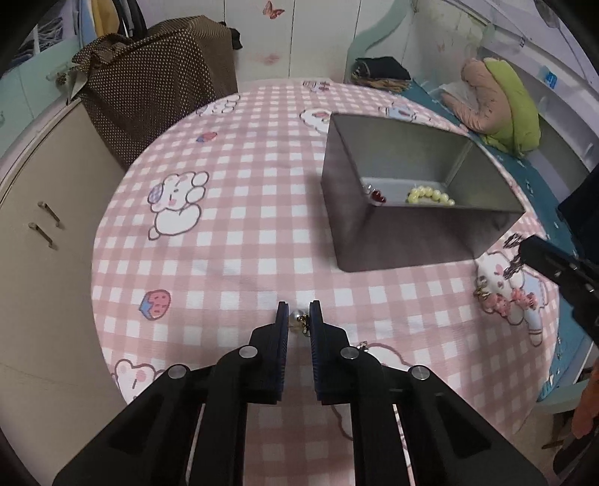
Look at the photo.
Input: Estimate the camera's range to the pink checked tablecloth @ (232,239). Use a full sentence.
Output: The camera sees the pink checked tablecloth @ (232,239) at a depth of 0.166 m.
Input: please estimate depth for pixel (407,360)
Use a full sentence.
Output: From where the picture was taken, pixel (407,360) is about 0.125 m away.
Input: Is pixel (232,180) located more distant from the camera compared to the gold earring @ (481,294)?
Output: Yes
